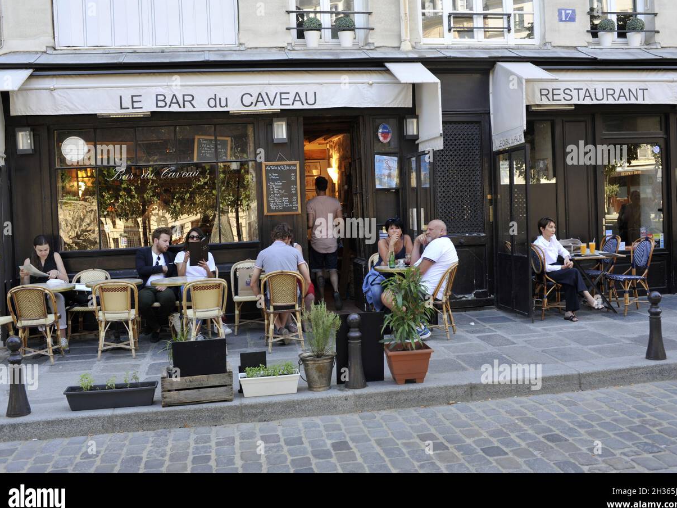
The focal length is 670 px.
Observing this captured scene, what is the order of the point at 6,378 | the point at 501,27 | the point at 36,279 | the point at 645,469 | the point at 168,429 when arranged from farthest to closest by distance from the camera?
the point at 501,27 → the point at 36,279 → the point at 6,378 → the point at 168,429 → the point at 645,469

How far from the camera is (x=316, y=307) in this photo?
621cm

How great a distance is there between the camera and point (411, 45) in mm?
10144

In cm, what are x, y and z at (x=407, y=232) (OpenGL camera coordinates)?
(105, 32, -1015)

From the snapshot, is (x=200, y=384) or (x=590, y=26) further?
(x=590, y=26)

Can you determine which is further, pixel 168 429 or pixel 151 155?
pixel 151 155

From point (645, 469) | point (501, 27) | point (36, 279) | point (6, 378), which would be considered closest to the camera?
point (645, 469)

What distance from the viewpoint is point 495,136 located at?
996 centimetres

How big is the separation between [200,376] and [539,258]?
5287mm

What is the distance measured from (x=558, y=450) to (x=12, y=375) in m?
4.47

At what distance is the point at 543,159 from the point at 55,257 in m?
7.44

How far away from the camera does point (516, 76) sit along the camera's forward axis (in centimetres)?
935

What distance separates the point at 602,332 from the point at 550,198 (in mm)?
3043

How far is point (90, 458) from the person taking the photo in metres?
5.03

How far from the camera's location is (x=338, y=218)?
10.6m

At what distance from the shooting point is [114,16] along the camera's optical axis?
31.5 ft

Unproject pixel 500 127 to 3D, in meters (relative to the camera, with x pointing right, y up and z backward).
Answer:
(2.38, 1.86, -9.78)

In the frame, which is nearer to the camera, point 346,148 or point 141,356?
point 141,356

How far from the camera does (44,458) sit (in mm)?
5064

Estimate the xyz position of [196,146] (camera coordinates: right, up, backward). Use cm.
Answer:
(-207, 157, -971)

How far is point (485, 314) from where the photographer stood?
9749 mm

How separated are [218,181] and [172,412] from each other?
4763 millimetres
